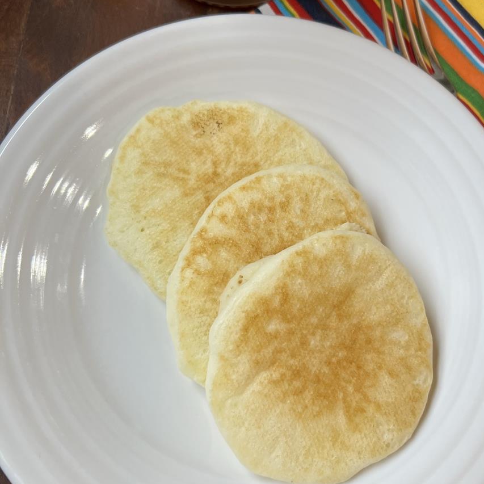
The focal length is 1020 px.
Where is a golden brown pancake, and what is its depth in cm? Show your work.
Position in the image: (320, 359)
Opposite edges: (274, 477), (365, 234)
Size in pixels = √((365 − 274)² + (477 − 234)²) = 259 px
Real size ≈ 10.7 cm
Distance = focal length × real size ÷ size in pixels = 1020 × 10.7 ÷ 259 = 42.1 cm
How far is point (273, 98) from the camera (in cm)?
47.0
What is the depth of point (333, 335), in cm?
42.6
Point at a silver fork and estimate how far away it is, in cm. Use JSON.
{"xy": [412, 37], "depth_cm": 49.0}
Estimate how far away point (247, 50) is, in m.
0.46
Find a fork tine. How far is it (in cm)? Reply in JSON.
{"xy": [425, 32], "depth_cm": 49.0}
